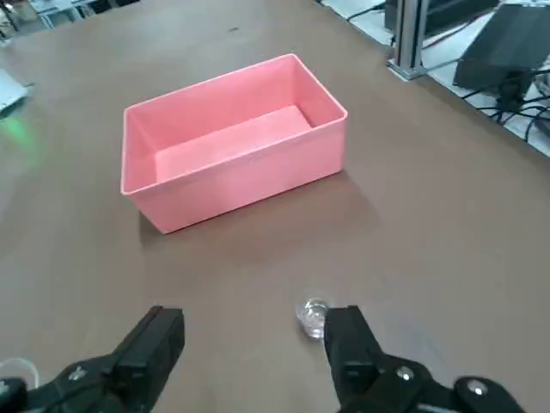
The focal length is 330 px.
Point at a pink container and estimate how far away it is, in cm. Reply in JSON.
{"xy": [229, 141], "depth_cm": 63.3}
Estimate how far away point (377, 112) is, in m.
0.61
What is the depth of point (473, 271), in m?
0.38
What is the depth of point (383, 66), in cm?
71.7
